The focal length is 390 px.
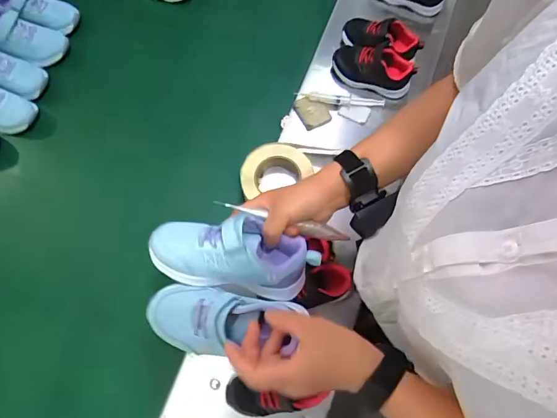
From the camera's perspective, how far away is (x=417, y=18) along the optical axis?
0.808 metres

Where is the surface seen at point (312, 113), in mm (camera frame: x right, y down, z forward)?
(65, -184, 743)

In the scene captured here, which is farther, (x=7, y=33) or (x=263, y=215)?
(x=7, y=33)

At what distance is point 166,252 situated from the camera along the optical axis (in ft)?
1.415

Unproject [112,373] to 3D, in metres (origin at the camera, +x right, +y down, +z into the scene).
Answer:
(-0.338, 0.336, 0.788)

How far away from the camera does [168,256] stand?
1.416 feet

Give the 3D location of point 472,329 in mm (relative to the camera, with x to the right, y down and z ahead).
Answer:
(117, 73, 233)

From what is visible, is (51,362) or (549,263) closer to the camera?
(549,263)

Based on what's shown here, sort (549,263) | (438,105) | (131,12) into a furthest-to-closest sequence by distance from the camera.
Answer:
(131,12) > (438,105) > (549,263)

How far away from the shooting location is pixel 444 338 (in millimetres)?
254

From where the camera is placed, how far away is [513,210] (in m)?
0.231

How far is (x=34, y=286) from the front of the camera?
75.7cm

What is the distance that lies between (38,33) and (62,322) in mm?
592

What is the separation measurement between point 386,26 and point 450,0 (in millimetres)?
164

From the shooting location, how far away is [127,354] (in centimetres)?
80.5

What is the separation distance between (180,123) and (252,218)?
777mm

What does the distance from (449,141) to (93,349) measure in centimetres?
78.7

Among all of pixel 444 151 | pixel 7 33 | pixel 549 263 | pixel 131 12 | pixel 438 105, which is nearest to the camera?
pixel 549 263

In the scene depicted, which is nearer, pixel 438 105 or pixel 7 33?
pixel 438 105

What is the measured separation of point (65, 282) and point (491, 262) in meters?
0.791

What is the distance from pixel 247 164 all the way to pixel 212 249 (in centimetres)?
28.5

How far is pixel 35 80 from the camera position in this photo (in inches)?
30.74

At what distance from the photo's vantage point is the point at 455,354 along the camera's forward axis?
24.9 centimetres
